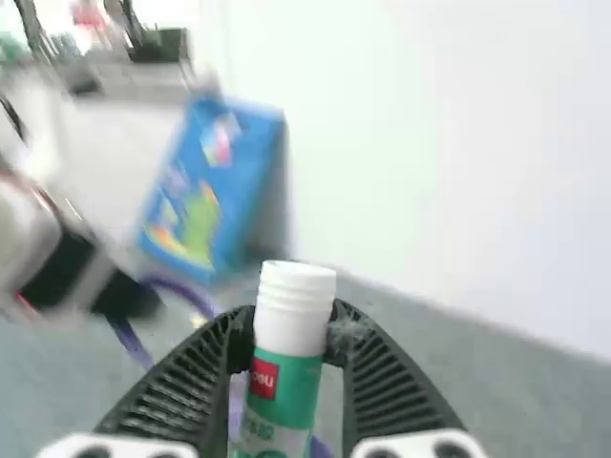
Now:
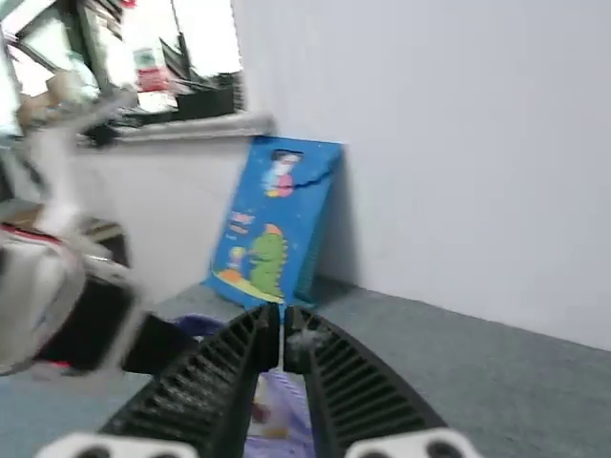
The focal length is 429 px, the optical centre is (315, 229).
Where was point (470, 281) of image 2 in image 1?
[385, 255]
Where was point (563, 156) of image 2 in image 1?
[472, 151]
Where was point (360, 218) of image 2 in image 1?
[293, 190]
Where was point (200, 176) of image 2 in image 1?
[132, 130]
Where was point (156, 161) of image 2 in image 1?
[84, 110]
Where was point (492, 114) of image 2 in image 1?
[418, 106]
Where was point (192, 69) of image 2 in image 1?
[132, 14]
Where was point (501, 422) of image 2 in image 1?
hidden
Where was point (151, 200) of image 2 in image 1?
[76, 150]
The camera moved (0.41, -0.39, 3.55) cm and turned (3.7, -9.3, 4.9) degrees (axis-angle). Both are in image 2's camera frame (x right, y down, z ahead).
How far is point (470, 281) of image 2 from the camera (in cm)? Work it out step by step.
In image 1: (385, 255)
Lens distortion: small
With the camera's turn undone = (385, 255) rotated by (-3.7, 9.3, -4.9) degrees = (463, 275)
Parallax in x = 463 − 470 = -7 px, too small to triangulate
Depth ≈ 53.9 cm
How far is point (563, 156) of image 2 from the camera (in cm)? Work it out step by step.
In image 1: (472, 151)
Lens distortion: small
With the camera's turn undone = (472, 151) rotated by (-3.7, 9.3, -4.9) degrees = (548, 158)
Parallax in x = 548 − 563 = -15 px
Pixels from centre = 548 − 315 = 233 px
Depth = (focal length × move right − pixels from centre × move ahead) ÷ parallax = (429 × 0.41 − 233 × 3.55) ÷ (-15) = (175.89 − 827.15) ÷ (-15) = -651.26 ÷ (-15) = 43.4 cm
